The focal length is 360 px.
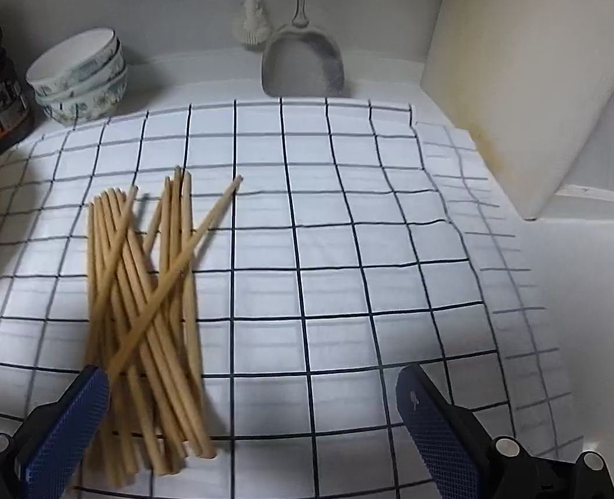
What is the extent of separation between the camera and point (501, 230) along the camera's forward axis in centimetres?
31.0

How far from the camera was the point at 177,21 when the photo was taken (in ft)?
1.196

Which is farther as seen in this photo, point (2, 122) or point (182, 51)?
point (182, 51)

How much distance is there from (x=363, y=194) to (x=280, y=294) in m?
0.124

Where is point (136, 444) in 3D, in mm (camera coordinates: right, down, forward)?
(-95, 112, 165)

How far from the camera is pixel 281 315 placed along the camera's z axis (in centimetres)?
23.4

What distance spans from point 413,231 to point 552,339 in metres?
0.156

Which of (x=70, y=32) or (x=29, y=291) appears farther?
(x=70, y=32)

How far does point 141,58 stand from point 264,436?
0.462 meters

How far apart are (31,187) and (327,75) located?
34.2cm

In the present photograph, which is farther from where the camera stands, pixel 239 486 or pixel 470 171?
pixel 470 171

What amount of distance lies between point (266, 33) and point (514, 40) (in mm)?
292

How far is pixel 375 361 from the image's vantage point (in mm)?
221

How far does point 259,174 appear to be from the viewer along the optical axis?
0.315m

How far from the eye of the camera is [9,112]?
30.3 cm

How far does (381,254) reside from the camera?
272mm

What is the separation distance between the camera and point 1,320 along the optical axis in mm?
197

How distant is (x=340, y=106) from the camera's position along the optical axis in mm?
357

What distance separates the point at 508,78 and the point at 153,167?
14.92 inches

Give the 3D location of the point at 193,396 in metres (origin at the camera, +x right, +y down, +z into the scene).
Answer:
(-0.066, 0.087, 0.192)

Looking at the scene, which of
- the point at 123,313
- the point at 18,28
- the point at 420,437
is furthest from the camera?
the point at 18,28

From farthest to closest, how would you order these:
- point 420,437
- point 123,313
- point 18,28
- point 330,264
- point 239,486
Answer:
point 18,28, point 330,264, point 123,313, point 239,486, point 420,437

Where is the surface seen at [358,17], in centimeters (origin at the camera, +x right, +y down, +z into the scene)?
(7.9, -30.9, 40.1)
